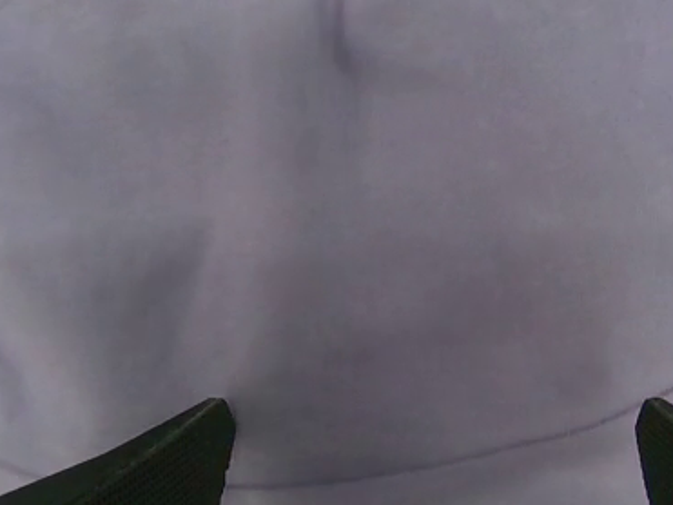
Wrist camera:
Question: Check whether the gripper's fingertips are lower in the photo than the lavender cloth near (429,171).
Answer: Yep

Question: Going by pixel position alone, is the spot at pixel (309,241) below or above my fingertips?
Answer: Above

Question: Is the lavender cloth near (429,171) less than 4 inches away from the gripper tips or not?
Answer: Yep

